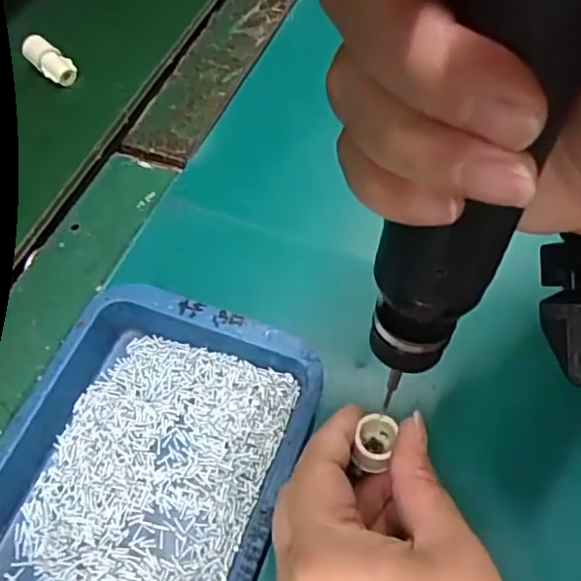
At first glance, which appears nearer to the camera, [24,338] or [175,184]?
[24,338]

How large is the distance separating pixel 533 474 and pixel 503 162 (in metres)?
0.20

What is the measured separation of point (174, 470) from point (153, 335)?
0.07 m

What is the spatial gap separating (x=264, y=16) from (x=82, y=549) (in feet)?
1.22

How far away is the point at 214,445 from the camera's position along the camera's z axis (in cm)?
27.2

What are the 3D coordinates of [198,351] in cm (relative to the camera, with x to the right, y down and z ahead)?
(-4.5, 3.0, 29.5)

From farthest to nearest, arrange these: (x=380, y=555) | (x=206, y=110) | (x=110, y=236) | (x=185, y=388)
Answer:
(x=206, y=110), (x=110, y=236), (x=185, y=388), (x=380, y=555)

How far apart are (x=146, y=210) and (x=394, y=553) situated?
238 millimetres

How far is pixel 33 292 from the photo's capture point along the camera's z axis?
0.32m

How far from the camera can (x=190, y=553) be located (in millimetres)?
250

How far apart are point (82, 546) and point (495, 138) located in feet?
0.76

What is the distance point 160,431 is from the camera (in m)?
0.28

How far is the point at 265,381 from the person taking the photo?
0.28 metres

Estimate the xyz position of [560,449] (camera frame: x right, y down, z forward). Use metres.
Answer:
(0.125, 0.074, 0.278)

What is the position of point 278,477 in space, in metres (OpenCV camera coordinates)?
(-0.005, 0.077, 0.248)

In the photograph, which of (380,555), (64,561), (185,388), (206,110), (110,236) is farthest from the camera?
(206,110)

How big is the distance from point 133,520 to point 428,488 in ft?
0.42

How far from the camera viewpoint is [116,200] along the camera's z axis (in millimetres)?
357

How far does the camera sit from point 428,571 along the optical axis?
0.621 ft

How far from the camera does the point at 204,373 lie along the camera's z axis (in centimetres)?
29.0

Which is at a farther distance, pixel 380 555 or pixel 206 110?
pixel 206 110

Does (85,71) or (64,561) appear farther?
(85,71)

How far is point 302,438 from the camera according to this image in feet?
0.84
